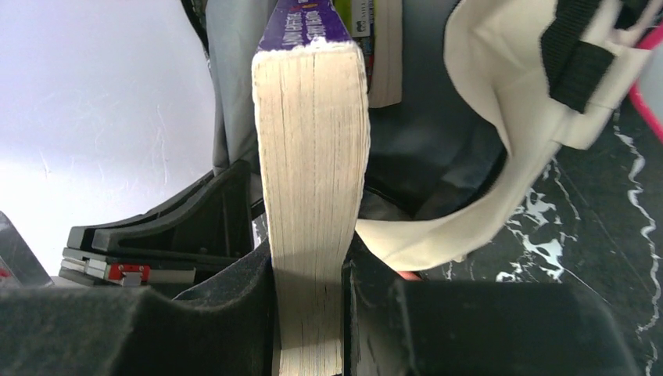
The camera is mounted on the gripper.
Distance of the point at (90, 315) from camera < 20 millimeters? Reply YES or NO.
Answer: NO
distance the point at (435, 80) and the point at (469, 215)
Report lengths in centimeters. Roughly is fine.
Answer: Straight-line distance, the point at (435, 80) to the point at (469, 215): 11 centimeters.
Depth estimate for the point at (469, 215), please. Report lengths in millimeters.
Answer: From the viewpoint of this photo, the point at (469, 215) is 227 millimeters away.
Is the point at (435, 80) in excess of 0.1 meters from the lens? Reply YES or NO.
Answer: YES
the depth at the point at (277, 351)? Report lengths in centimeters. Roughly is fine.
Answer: The point at (277, 351) appears at a camera distance of 11 centimeters.
